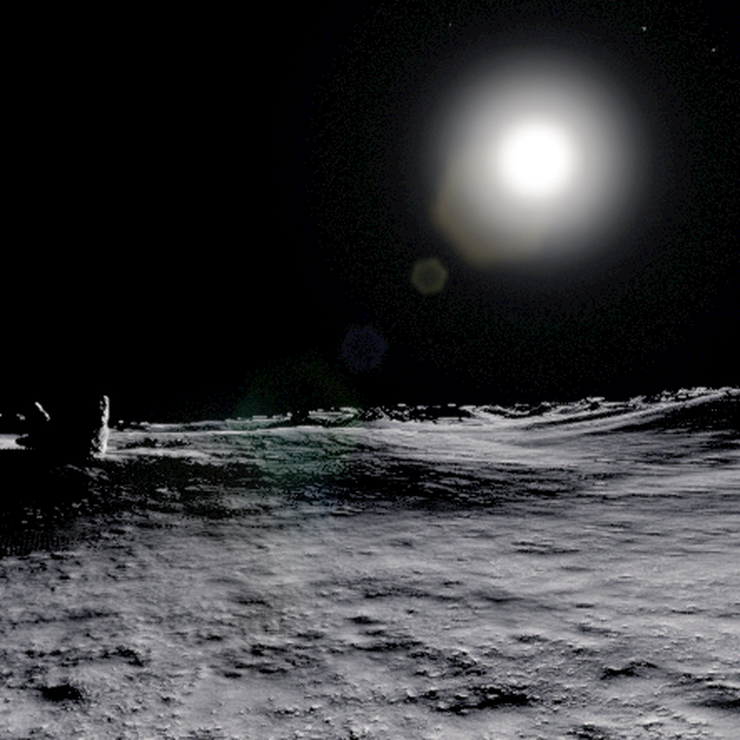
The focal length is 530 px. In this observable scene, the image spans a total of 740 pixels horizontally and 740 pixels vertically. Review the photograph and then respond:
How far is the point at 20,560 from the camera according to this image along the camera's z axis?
15.3 m

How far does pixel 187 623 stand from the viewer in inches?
379

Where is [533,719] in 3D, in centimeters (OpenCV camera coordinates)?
(167, 347, 572)

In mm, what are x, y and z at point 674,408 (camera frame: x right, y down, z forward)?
(19301, 2431, 33188)

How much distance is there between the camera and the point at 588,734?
532 centimetres

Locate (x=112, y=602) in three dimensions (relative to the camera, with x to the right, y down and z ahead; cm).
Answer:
(-487, 438, 1114)

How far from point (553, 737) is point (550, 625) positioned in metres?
2.65

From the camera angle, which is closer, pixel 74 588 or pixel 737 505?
pixel 74 588

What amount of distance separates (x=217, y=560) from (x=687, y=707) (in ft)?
34.0

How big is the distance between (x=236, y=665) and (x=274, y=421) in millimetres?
45593

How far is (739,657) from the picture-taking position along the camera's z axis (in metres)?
6.29

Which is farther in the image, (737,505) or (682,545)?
(737,505)

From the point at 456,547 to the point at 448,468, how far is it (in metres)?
9.30

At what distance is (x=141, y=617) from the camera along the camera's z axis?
400 inches

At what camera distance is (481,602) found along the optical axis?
30.2 ft

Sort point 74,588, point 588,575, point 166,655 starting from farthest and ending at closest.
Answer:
point 74,588 > point 588,575 > point 166,655

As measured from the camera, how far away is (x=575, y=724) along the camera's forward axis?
554 cm

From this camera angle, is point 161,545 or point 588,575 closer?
point 588,575

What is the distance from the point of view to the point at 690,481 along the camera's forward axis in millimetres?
16975

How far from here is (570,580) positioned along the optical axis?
971cm

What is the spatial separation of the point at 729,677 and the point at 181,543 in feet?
42.3

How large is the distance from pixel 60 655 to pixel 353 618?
14.4ft

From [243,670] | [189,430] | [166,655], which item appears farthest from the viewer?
[189,430]
